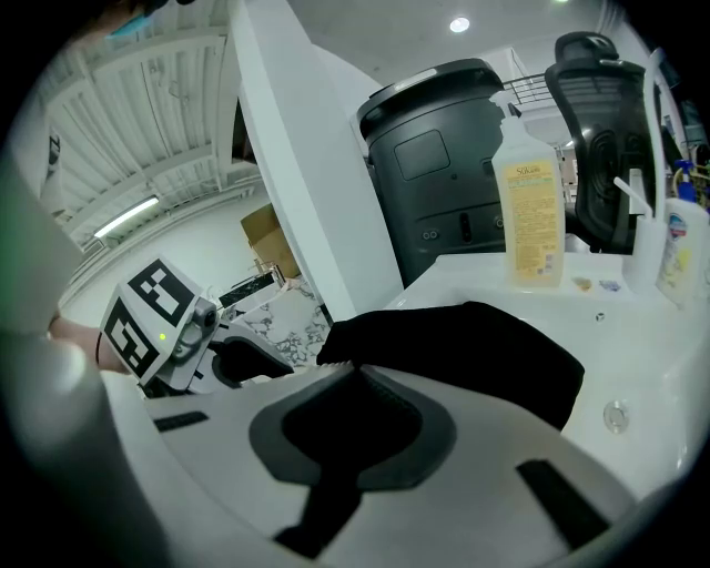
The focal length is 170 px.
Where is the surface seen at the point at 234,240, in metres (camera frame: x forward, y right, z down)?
(3.005, -2.611, -0.922)

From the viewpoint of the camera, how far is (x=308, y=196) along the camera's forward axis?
1.292ft

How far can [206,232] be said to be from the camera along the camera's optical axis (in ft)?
8.68

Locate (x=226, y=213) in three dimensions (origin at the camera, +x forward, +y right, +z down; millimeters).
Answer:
(2824, -2754, -1473)

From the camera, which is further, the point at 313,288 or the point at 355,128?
the point at 313,288

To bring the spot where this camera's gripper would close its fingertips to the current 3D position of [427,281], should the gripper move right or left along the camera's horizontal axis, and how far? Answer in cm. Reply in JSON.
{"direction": "right", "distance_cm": 15.8}

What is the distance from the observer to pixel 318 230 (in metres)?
0.43

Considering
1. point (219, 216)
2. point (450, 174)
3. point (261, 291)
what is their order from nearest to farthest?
1. point (450, 174)
2. point (261, 291)
3. point (219, 216)

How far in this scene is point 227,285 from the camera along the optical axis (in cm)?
300.3

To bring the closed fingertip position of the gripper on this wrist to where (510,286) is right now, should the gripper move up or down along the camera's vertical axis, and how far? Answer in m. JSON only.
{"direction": "up", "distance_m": 0.048}

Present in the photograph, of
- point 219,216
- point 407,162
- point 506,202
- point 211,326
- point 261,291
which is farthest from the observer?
point 219,216

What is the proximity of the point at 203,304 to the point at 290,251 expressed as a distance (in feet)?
4.94

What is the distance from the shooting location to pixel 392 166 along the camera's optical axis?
1.636ft

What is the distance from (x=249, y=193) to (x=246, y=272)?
1723 millimetres

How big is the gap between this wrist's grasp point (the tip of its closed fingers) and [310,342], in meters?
0.71

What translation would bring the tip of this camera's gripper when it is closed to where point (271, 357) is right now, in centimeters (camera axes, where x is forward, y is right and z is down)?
(7.7, -10.1, 3.9)

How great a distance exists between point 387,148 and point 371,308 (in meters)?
0.55

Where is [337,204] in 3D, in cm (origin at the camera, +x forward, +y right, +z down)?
(44.2, -5.8, -22.2)

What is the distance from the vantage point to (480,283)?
0.28m

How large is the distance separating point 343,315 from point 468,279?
0.41 metres

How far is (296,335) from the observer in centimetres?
70.5

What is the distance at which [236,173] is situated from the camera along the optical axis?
2327 mm

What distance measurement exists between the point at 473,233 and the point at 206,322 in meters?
0.63

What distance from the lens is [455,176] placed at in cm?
40.4

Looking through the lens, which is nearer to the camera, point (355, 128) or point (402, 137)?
point (402, 137)

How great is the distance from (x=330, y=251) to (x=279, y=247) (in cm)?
124.1

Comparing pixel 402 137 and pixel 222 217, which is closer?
pixel 402 137
